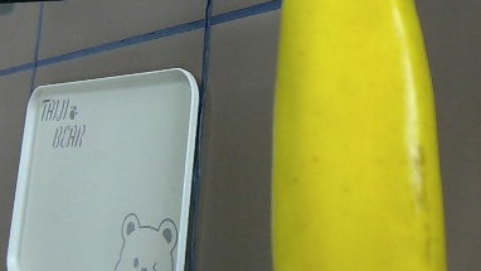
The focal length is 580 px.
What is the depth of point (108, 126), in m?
0.706
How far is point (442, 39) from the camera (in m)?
0.429
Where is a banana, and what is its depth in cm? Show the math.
Location: (356, 187)
Edge pixels: (274, 152), (437, 144)
Size in pixels = √((437 − 274)² + (152 − 144)²) = 163 px
True size ≈ 3.6 cm
Depth = focal length × true size ÷ size in pixels = 580 × 3.6 ÷ 163 = 12.8 cm
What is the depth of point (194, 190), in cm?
58.4
